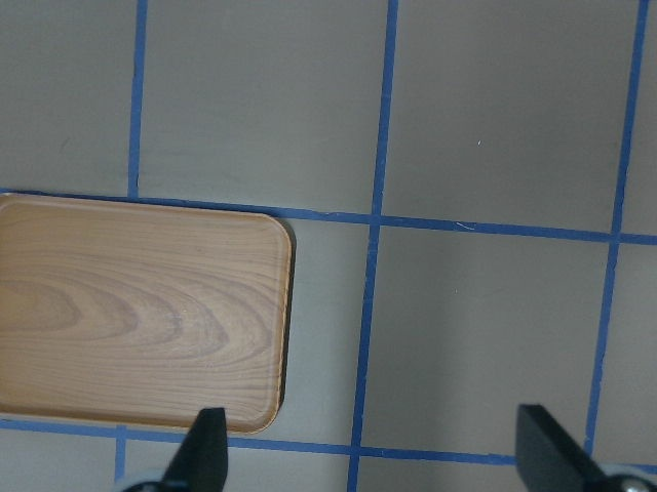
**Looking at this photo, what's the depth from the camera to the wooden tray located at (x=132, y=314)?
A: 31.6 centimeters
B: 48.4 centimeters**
B: 48.4 centimeters

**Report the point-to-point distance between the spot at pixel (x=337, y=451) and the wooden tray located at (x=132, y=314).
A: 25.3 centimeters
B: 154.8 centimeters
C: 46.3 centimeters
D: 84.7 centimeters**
A: 25.3 centimeters

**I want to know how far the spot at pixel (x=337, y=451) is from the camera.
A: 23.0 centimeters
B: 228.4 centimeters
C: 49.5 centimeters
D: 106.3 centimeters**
C: 49.5 centimeters

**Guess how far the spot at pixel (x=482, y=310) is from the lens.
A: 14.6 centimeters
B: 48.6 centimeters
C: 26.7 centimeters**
B: 48.6 centimeters

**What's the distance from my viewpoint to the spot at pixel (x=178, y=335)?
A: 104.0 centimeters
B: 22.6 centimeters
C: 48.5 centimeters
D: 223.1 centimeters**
C: 48.5 centimeters

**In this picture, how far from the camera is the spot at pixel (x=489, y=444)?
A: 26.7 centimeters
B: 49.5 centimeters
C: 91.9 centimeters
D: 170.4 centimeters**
B: 49.5 centimeters

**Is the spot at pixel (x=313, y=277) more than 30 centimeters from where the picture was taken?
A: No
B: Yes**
B: Yes

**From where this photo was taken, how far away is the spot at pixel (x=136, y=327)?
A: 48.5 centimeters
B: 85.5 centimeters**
A: 48.5 centimeters

